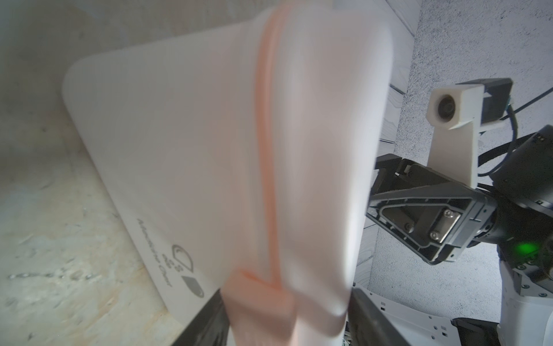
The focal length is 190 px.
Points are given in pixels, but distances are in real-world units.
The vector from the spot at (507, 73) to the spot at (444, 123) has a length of 497 mm.
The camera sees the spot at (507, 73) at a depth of 434 mm.
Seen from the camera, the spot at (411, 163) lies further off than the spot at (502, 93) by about 67 mm.
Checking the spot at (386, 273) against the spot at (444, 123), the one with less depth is the spot at (444, 123).
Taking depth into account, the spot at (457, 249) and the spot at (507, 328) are 291 mm apart.
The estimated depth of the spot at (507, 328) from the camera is 297 mm.
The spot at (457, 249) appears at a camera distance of 161 mm.
